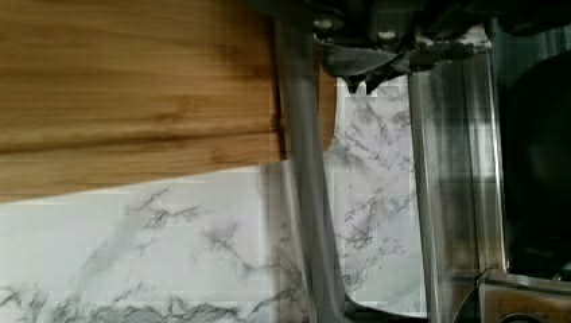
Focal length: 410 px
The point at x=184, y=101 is 2 centimetres above the counter.
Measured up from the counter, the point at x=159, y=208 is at 0 centimetres.
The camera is 17 centimetres above the counter.
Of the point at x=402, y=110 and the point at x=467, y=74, the point at x=467, y=74 is higher.
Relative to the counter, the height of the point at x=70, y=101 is 2 centimetres.
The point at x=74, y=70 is 2 centimetres above the counter.
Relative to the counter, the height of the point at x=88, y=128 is 2 centimetres.
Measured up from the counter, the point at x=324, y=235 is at 4 centimetres.
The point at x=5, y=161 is 2 centimetres above the counter.
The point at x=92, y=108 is 2 centimetres above the counter.
